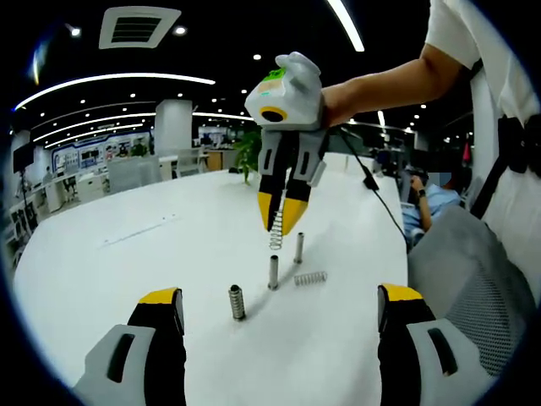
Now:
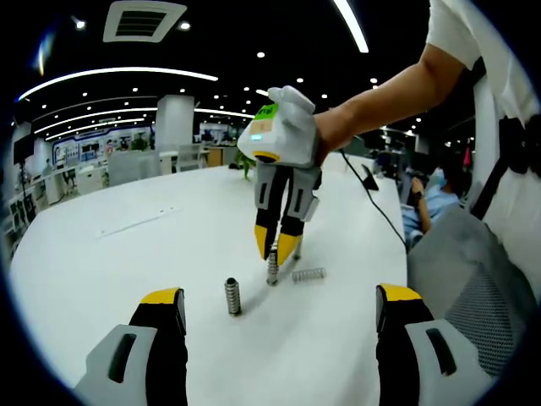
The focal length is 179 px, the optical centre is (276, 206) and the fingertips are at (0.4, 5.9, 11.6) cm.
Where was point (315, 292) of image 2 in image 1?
[317, 295]
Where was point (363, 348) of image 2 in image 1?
[365, 350]
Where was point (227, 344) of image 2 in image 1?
[232, 348]
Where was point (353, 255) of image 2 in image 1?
[354, 257]
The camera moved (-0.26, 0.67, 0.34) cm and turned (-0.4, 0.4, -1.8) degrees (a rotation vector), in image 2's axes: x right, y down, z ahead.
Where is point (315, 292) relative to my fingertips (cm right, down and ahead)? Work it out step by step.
Same point in image 1: (317, 295)
Lens distortion: too large to triangulate
Depth ≈ 23.9 cm
Right of the camera ≈ 5.7 cm
Down from the camera ≈ 12.8 cm
From the fingertips = (right, down, depth) - fingertips = (5.7, 12.8, 23.9) - (0.4, 5.9, 11.6) = (5.3, 6.9, 12.3) cm
Between the fingers? no
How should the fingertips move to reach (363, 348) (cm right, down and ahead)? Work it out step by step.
Same point in image 1: (365, 350)
Lens distortion: too large to triangulate
Depth ≈ 14.2 cm
Right of the camera ≈ 10.1 cm
Down from the camera ≈ 16.8 cm
From the fingertips = (right, down, depth) - fingertips = (10.1, 16.8, 14.2) - (0.4, 5.9, 11.6) = (9.7, 10.9, 2.6) cm
Between the fingers? no
